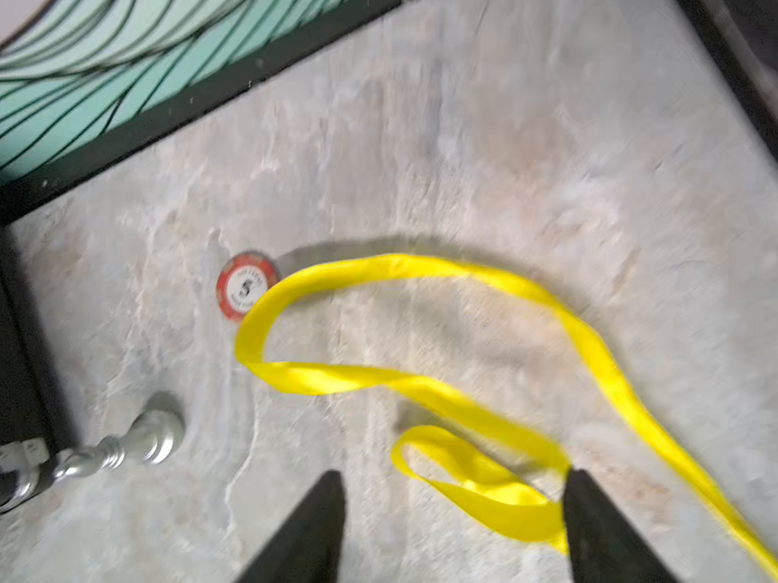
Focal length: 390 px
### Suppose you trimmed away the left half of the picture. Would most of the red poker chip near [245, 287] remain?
no

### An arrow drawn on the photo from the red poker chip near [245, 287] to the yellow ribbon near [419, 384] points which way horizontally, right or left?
right

